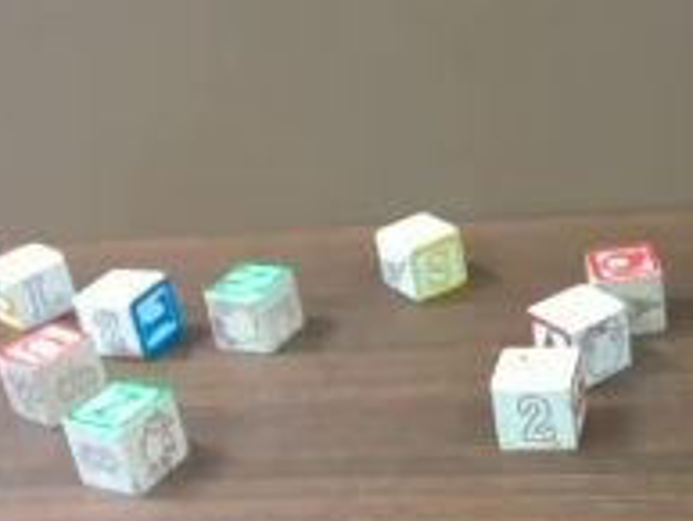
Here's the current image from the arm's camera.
(1) How far off is the surface at (432, 141) from whoever took this picture, in centimetres? Leave out the unit.
Solution: 63
(2) What's the depth to the surface at (615, 145), in centimetres? Leave out the unit.
Solution: 60
(3) Find the depth of the surface at (296, 48). Answer in centimetres. Leave out the unit.
Solution: 63
(4) Relative to the surface at (188, 465), how far back does the surface at (633, 213) sit, in centimetres? Leave out the unit.
Solution: 13
(5) What depth would a depth sensor at the camera report for the surface at (633, 461), in centimetres? Leave out the unit.
Solution: 42
(6) How far do you reckon the surface at (77, 300) is from the surface at (615, 145), in centimetres? Leave out the unit.
Solution: 27
(7) How far away does the surface at (77, 300) sit from the point where this was shot, in centimetres? Leave out the unit.
Solution: 57
